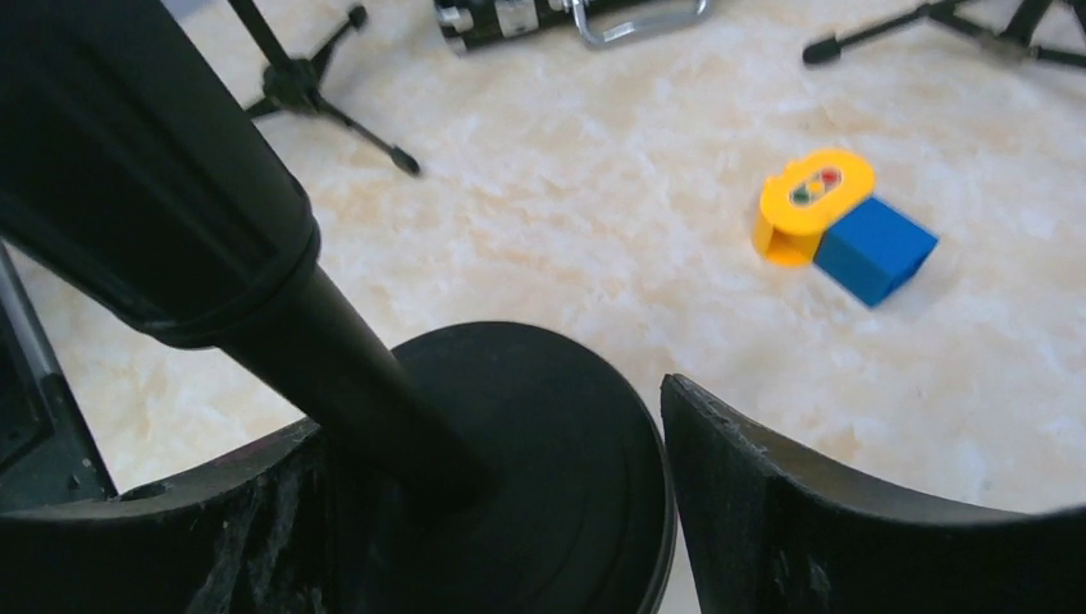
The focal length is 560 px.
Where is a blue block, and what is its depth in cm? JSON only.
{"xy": [876, 246], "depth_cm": 26.0}
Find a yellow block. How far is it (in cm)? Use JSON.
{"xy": [812, 195], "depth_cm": 28.1}
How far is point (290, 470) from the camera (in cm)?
8.5
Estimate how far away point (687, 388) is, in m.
0.130
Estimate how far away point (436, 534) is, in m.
0.127
